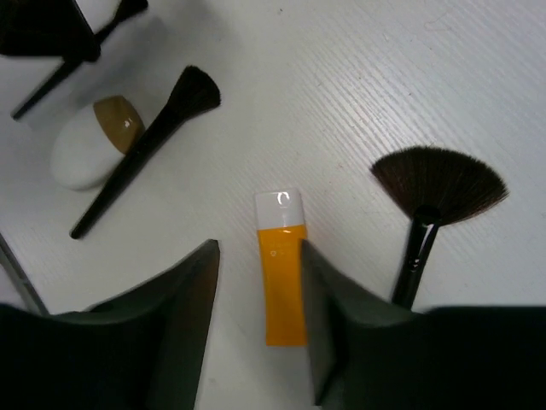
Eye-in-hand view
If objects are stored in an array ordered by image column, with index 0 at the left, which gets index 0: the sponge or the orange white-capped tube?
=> The sponge
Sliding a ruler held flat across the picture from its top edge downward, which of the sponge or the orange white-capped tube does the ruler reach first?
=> The sponge
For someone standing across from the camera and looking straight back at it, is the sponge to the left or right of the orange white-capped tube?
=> Right
